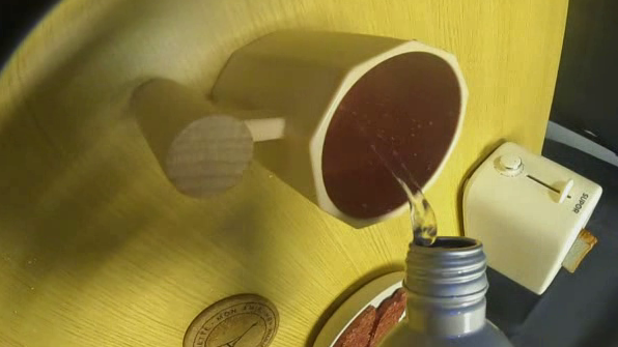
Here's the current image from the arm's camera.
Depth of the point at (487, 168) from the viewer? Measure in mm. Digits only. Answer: 394
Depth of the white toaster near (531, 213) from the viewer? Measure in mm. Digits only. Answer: 335
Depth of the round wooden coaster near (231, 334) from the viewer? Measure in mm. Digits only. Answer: 255
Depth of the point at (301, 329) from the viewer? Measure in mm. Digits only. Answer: 326
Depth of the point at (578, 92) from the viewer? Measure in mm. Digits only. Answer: 702
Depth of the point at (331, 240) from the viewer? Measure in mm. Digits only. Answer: 301
